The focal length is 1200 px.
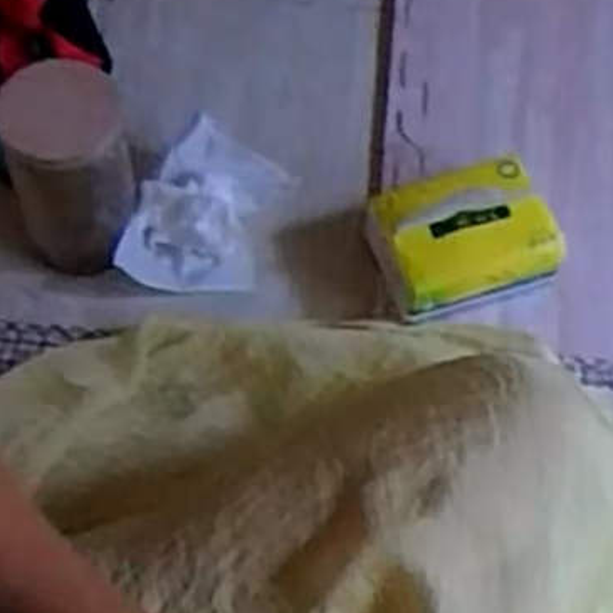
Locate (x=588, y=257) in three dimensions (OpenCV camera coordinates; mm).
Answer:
(210, -36, 906)

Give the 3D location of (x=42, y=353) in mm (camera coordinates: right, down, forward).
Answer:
(-187, 33, 850)

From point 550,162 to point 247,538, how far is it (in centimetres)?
48.0

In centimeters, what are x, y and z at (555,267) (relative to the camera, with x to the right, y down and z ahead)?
(17.7, -2.7, 86.5)

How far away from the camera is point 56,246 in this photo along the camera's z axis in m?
0.86

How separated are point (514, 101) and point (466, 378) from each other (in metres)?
0.44

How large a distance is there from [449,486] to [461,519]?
2.0 cm

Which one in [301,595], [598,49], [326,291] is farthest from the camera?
[598,49]

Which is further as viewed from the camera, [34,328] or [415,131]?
[415,131]

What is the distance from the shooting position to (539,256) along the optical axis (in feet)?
2.79

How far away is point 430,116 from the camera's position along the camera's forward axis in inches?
38.73

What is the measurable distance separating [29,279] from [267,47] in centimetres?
28.5

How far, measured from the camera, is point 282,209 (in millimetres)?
928

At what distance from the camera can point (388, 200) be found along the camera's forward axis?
86.6 cm

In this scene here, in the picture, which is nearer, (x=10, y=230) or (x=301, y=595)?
(x=301, y=595)

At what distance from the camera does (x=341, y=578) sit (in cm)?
54.7

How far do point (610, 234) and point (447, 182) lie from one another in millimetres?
146

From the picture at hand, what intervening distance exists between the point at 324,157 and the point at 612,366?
0.924ft

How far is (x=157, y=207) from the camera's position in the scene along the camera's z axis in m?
0.89

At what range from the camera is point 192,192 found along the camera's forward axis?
0.89 meters

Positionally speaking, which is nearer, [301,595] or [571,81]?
[301,595]

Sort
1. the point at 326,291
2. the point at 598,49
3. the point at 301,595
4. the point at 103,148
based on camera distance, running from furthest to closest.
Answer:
the point at 598,49 → the point at 326,291 → the point at 103,148 → the point at 301,595

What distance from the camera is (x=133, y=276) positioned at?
0.91 m
